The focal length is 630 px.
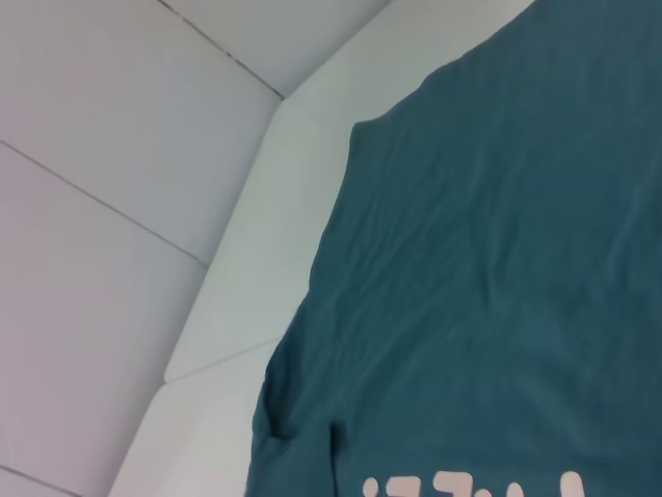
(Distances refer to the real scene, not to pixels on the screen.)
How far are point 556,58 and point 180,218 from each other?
70.2cm

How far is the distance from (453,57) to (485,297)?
1.201 feet

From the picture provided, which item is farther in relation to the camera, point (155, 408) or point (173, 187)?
point (173, 187)

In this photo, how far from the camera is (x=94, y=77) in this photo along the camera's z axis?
1.008 meters

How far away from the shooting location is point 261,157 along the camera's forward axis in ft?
3.772

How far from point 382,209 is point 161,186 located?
542 mm

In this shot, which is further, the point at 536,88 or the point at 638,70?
the point at 536,88

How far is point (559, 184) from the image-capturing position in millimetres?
437

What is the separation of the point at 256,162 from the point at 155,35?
0.270 metres

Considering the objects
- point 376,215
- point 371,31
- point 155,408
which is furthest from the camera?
point 371,31

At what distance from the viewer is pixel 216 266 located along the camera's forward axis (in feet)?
3.292

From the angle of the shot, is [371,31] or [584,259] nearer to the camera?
[584,259]

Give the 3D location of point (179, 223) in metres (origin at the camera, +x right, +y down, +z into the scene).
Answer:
(-0.255, -0.043, 1.061)

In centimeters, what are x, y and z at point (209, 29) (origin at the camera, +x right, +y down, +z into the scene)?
(-21.2, -38.2, 111.0)

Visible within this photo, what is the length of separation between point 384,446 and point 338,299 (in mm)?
190

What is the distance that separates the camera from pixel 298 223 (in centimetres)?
81.5

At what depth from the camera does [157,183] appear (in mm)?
1048

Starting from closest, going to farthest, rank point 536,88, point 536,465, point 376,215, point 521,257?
1. point 536,465
2. point 521,257
3. point 536,88
4. point 376,215

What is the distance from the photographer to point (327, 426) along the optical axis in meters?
0.489

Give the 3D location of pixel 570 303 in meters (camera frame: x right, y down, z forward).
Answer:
(0.139, 0.032, 0.367)

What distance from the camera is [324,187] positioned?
80.6cm

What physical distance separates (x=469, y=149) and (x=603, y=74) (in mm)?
129

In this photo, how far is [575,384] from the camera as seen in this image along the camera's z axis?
33.5cm
